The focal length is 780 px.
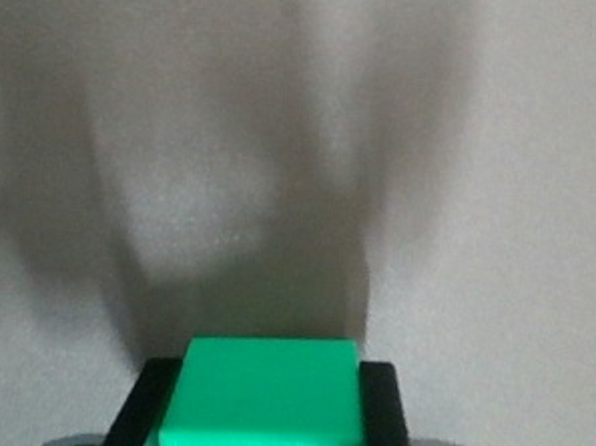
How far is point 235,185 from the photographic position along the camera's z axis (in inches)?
6.11

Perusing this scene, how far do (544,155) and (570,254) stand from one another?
2.4 centimetres

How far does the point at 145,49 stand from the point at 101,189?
0.03 metres

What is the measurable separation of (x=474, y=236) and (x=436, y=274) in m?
0.01

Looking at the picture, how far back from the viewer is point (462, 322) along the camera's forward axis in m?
0.17

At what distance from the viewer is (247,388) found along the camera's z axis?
14.6 cm

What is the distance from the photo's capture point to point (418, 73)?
14.9 centimetres

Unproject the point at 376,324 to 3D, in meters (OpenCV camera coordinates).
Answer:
(0.017, 0.022, 0.172)

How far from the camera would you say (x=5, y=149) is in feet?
0.48

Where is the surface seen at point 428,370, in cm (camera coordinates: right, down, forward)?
(2.9, 3.3, 17.8)

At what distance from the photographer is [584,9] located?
0.15 meters

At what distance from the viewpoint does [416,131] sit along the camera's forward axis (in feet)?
0.51

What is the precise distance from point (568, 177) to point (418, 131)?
0.04 metres

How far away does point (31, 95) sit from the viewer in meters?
0.14

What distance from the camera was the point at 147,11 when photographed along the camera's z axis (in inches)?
5.47

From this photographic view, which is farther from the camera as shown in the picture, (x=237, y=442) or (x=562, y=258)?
(x=562, y=258)

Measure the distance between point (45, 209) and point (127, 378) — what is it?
0.137ft

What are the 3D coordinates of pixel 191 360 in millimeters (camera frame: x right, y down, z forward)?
(-21, 26, 155)
